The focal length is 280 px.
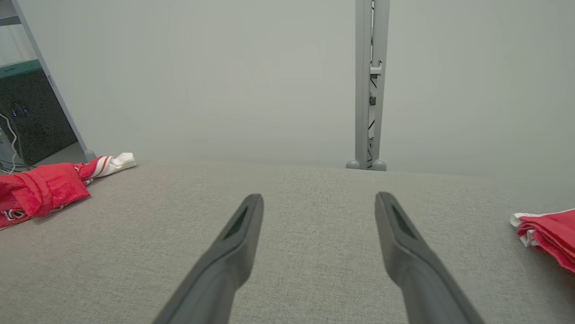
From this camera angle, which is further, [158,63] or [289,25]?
[158,63]

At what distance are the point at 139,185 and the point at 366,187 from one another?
0.387 meters

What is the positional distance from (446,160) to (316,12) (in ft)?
1.619

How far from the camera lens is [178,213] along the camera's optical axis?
0.405 meters

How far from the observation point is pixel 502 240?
11.28 inches

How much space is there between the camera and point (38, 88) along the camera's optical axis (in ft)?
5.641

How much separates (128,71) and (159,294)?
0.787 m

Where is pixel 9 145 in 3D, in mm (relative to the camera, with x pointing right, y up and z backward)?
(-1505, 91, -1604)

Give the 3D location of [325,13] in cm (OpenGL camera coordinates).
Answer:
(8.6, 33.6, -64.2)

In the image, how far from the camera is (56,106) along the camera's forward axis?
1822 millimetres

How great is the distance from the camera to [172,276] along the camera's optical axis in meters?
0.301

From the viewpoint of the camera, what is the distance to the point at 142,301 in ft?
0.920

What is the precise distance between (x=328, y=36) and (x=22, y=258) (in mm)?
667

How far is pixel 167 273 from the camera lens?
307 millimetres

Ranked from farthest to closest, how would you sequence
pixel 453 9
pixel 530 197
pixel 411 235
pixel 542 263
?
pixel 453 9, pixel 530 197, pixel 542 263, pixel 411 235

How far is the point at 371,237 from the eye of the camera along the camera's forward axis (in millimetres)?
313

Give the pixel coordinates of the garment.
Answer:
(29, 194)

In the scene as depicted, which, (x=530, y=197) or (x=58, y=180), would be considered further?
(x=58, y=180)
